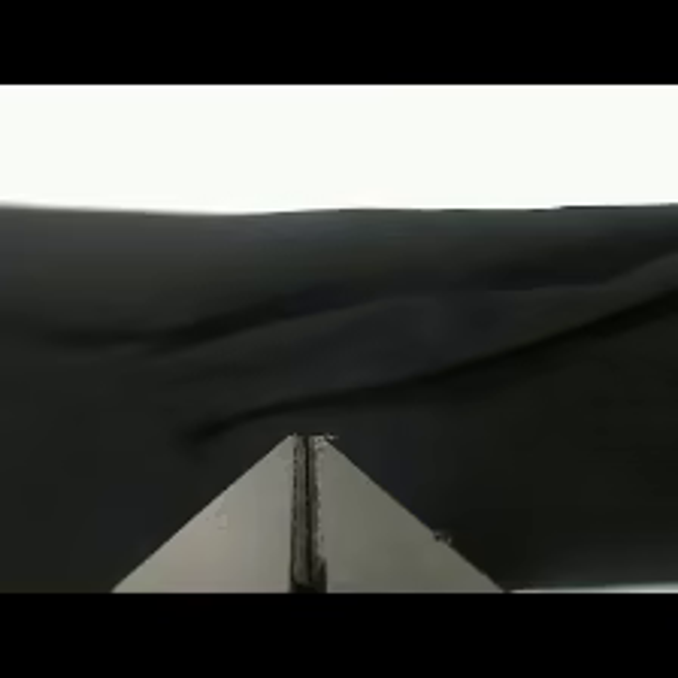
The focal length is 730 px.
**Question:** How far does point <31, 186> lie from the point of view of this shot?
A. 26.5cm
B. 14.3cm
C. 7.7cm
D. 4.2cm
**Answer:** A. 26.5cm

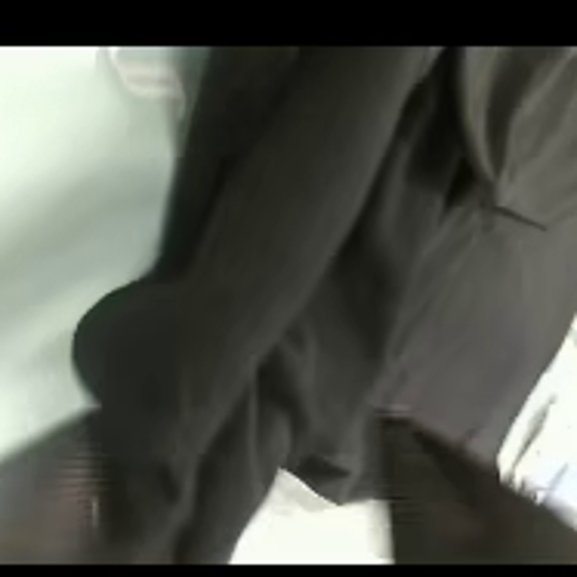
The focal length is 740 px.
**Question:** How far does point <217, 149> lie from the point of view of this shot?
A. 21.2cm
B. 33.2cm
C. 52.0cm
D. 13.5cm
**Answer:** A. 21.2cm

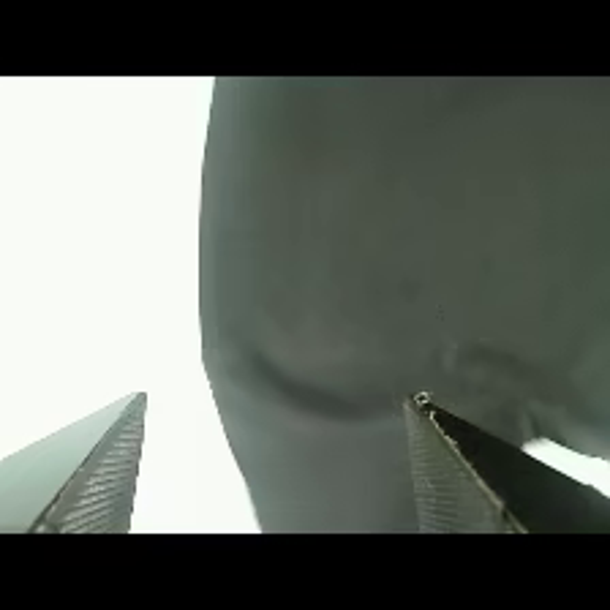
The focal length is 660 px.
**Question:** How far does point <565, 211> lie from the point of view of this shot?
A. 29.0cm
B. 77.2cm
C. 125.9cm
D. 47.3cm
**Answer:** A. 29.0cm

